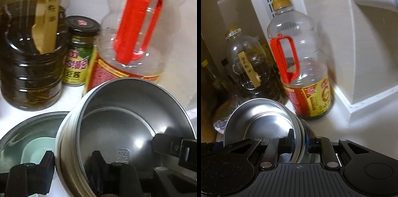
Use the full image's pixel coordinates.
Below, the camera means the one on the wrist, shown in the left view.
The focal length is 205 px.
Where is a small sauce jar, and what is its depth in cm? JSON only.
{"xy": [79, 52], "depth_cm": 34.5}
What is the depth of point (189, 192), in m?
0.07
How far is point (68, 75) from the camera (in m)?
0.38
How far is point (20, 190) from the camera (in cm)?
7.5
